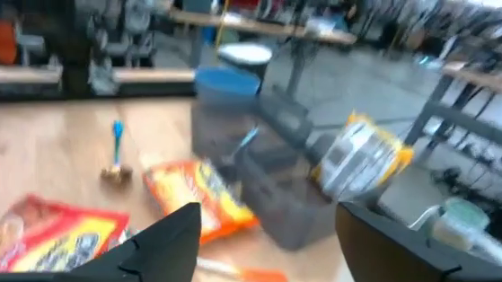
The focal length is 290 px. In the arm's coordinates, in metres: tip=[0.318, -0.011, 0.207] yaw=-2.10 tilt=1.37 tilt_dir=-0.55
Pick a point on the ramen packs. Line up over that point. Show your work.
Ramen packs: at (58, 235)
Where the gripper would land: below the picture
Offset right in the picture: about -0.165 m
Offset up in the picture: about 0.112 m
Picture right, in the arm's axes = (cos(yaw), sin(yaw)) = (cos(-2.10), sin(-2.10)) = (-0.505, -0.863)
Picture up, in the arm's axes = (-sin(yaw), cos(yaw)) = (0.863, -0.505)
Move = offset right * picture right + offset up * picture up = -0.165 * (-0.505, -0.863) + 0.112 * (0.863, -0.505) = (0.180, 0.086) m
Target = tip + move = (0.318, -0.011) + (0.180, 0.086) = (0.498, 0.075) m
Distance to move = sqrt(0.180^2 + 0.086^2) = 0.199 m
Lined up already (within 0.02 m)? 0.199 >= 0.02, so no
